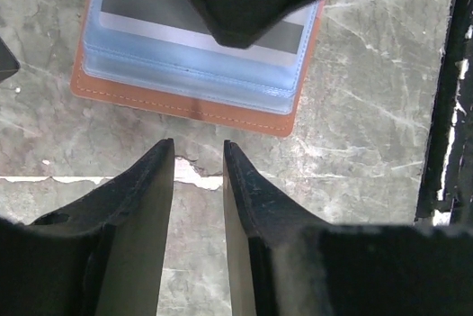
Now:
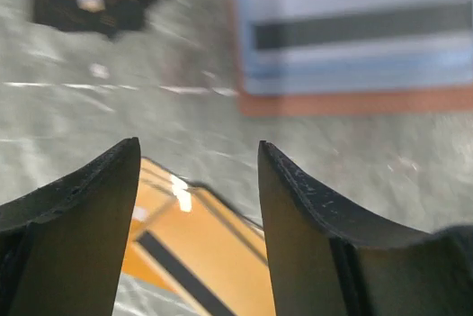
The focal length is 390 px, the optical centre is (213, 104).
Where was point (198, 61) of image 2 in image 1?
[34, 149]
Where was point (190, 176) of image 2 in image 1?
hidden
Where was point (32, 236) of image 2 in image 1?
on the gripper
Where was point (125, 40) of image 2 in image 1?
out of view
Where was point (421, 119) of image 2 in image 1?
hidden
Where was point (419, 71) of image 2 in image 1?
hidden
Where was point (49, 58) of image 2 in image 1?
out of view
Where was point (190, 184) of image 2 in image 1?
hidden
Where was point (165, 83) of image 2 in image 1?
out of view
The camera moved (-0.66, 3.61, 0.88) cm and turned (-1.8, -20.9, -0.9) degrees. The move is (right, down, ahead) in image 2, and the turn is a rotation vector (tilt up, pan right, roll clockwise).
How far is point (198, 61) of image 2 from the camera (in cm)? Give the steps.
In image 1: (34, 149)
Lens distortion: small
Corrected for the turn = (34, 149) rotated by (1.8, 20.9, 0.9) degrees = (187, 132)
Shift in y = 132 - 61 = 71 px
Pixels from centre = 132 - 104 = 28 px
Depth = (focal length * move down - pixels from centre * move ahead) / shift = (390 * 3.61 - 28 * 0.88) / 71 = (1407.9 - 24.64) / 71 = 1383.26 / 71 = 19.5 cm
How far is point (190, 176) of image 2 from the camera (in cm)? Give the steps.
In image 1: hidden, so can't triangulate
Estimated depth ~ 21.1 cm
